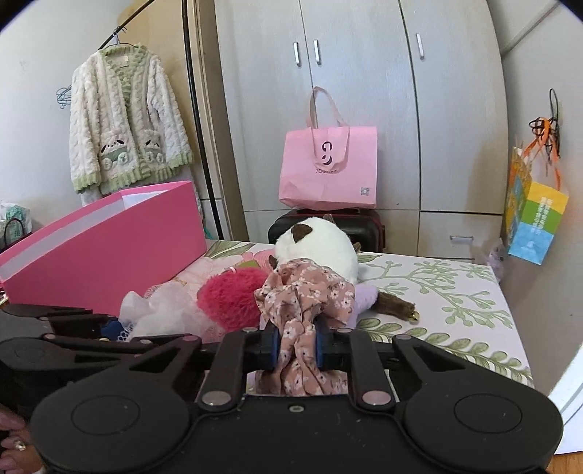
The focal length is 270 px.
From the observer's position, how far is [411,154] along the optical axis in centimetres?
81.4

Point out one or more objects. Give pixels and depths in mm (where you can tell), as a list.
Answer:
- black case (369, 229): 779 mm
- fluffy cardigan (124, 120): 820 mm
- pink floral fabric scrunchie (306, 302): 123 mm
- colourful paper bag (536, 214)
- pink tote bag (328, 170): 810 mm

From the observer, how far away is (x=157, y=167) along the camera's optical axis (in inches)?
39.58

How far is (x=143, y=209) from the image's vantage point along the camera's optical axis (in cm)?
27.7

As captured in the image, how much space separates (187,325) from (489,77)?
3.485ft

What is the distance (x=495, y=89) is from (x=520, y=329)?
2.566 ft

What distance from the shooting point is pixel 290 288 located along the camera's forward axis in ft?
0.421

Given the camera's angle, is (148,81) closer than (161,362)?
No

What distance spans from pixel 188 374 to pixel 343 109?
3.085ft

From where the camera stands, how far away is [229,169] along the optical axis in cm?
124.0

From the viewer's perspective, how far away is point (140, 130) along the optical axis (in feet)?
2.954

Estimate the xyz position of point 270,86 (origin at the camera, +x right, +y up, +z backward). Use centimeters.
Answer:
(-9.2, 62.7, -84.1)

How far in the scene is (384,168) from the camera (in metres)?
0.870

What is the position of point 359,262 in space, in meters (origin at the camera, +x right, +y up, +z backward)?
(0.077, -0.003, -0.324)

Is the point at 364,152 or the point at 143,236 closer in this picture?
the point at 143,236

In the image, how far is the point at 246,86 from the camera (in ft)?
2.832

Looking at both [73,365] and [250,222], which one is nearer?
[73,365]

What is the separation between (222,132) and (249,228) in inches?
19.24
